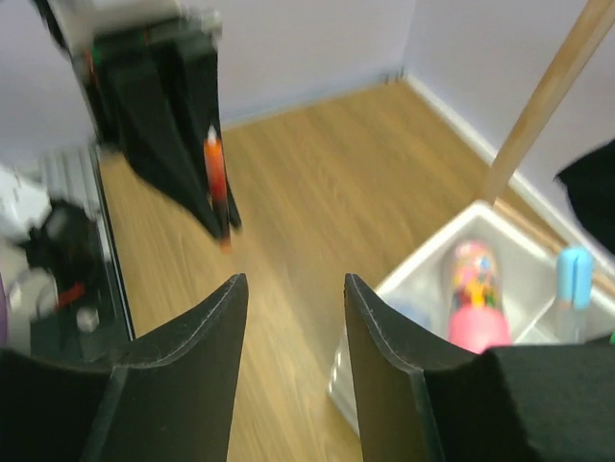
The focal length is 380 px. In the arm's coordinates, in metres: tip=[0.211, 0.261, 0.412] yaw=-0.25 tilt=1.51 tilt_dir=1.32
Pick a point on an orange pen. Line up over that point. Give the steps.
Orange pen: pixel (212, 146)
Spot straight below the gripper: (295, 439)
Gap right in the picture ≈ -0.046 m
Gap up in the picture ≈ 0.085 m
Picture right, in the arm's axes = (cos(yaw), sin(yaw)) = (cos(-0.25), sin(-0.25)) = (0.969, -0.247)
Picture up, in the arm's axes = (-sin(yaw), cos(yaw)) = (0.247, 0.969)
Move = gap right × picture right + gap up × picture up = -0.046 × (0.969, -0.247) + 0.085 × (0.247, 0.969) = (-0.024, 0.094) m
Goal = tip + move = (0.211, 0.261) + (-0.024, 0.094) = (0.187, 0.355) m
Length of the move = √((-0.024)² + 0.094²) = 0.097 m
Already lined up (within 0.02 m)? 0.097 ≥ 0.02, so no
